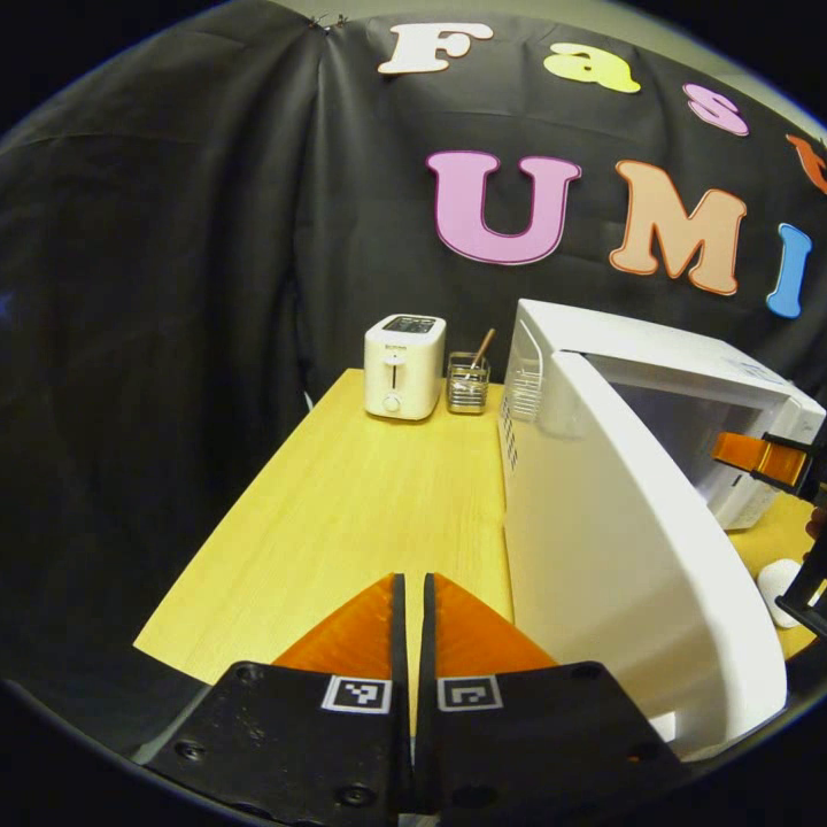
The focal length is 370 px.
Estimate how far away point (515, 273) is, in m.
0.709
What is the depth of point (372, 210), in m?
0.684
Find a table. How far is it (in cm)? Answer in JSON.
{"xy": [358, 505], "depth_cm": 43.5}
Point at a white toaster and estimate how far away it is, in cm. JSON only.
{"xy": [404, 364], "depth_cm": 58.0}
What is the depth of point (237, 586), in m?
0.305
